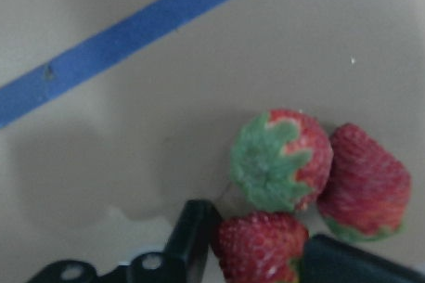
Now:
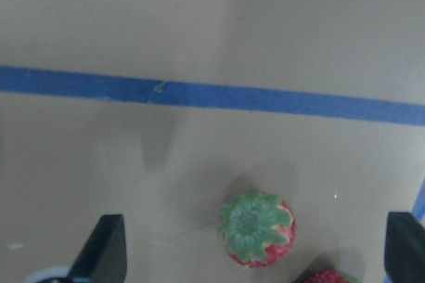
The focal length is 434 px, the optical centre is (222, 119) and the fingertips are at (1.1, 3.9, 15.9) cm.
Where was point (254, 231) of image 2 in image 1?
[269, 173]
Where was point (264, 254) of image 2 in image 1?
[303, 185]
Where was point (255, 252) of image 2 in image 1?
[291, 193]
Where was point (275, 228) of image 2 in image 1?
[284, 152]
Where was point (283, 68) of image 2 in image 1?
out of view
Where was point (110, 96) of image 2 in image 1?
[2, 121]
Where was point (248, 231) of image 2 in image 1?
[264, 179]
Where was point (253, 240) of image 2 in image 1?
[277, 184]
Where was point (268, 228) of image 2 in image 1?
[278, 159]
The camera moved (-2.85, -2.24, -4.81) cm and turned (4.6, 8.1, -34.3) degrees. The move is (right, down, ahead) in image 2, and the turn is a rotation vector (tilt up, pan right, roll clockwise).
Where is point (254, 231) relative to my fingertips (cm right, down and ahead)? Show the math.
In image 1: (269, 173)
Lens distortion: small
With the camera's turn undone = (269, 173) rotated by (-4.6, -8.1, 34.3) degrees = (162, 206)
Shift in x = 162 - 254 = -92 px
Pixels from centre = 162 - 222 = -60 px
Depth = (focal length * move right - pixels from centre * move ahead) / shift = (434 * (-2.85) - (-60) * (-4.81)) / (-92) = (-1236.9 - 288.6) / (-92) = -1525.5 / (-92) = 16.6 cm
Right of the camera = (x - centre x) * depth / focal length = (254 - 222) * 16.6 / 434 = 1.2 cm
Down from the camera = (y - centre y) * depth / focal length = (231 - 119) * 16.6 / 434 = 4.3 cm
From the fingertips = (right, down, depth) - fingertips = (1.2, 4.3, 16.6) - (1.1, 3.9, 15.9) = (0.1, 0.4, 0.7) cm
Is that point where the fingertips would close? maybe
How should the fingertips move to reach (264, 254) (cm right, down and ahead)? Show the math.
In image 1: (303, 185)
Lens distortion: small
With the camera's turn undone = (303, 185) rotated by (-4.6, -8.1, 34.3) degrees = (184, 235)
Shift in x = 184 - 264 = -80 px
Pixels from centre = 184 - 222 = -38 px
Depth = (focal length * move right - pixels from centre * move ahead) / shift = (434 * (-2.85) - (-38) * (-4.81)) / (-80) = (-1236.9 - 182.78) / (-80) = -1419.68 / (-80) = 17.7 cm
Right of the camera = (x - centre x) * depth / focal length = (264 - 222) * 17.7 / 434 = 1.7 cm
Down from the camera = (y - centre y) * depth / focal length = (254 - 119) * 17.7 / 434 = 5.5 cm
From the fingertips = (right, down, depth) - fingertips = (1.7, 5.5, 17.7) - (1.1, 3.9, 15.9) = (0.6, 1.6, 1.8) cm
Is that point where the fingertips would close? no
